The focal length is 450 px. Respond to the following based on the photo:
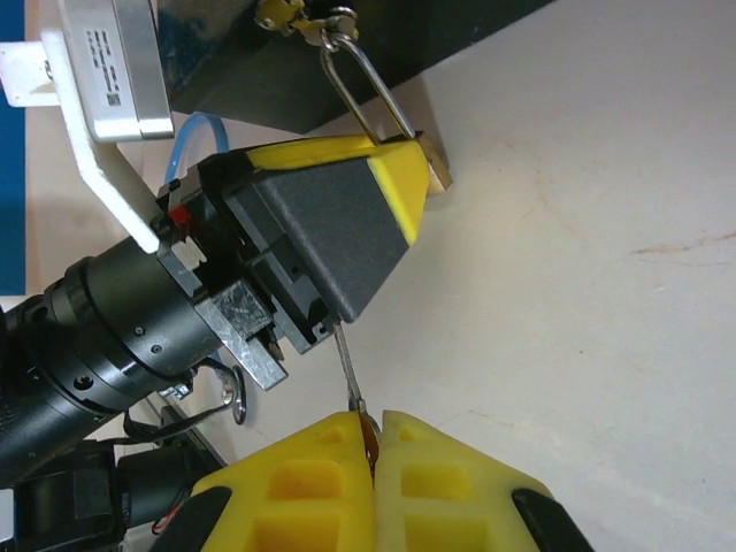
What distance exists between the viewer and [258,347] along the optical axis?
0.147 meters

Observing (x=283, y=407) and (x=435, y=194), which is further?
(x=283, y=407)

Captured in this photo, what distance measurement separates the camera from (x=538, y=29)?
0.162 meters

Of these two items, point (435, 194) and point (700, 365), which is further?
point (435, 194)

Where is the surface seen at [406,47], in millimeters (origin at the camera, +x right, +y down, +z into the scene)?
(17, -93, 184)

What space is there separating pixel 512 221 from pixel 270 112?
146 millimetres

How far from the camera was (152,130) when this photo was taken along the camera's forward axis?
0.122 m

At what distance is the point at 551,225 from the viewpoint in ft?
0.523

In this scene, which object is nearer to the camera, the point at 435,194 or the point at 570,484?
the point at 570,484

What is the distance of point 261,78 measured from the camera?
0.205 m

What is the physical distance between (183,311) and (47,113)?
59.9 cm

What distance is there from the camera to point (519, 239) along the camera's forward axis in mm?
169

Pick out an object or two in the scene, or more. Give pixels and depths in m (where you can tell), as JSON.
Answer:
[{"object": "padlock", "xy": [436, 161], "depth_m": 0.184}, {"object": "thin key", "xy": [347, 366]}]

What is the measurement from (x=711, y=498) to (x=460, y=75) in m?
0.170

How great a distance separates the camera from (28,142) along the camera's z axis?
0.574m

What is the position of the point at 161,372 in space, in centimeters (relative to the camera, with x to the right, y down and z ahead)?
(-7.4, 3.5, 16.3)

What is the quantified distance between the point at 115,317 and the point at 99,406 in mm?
36

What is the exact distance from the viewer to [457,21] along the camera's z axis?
0.167m
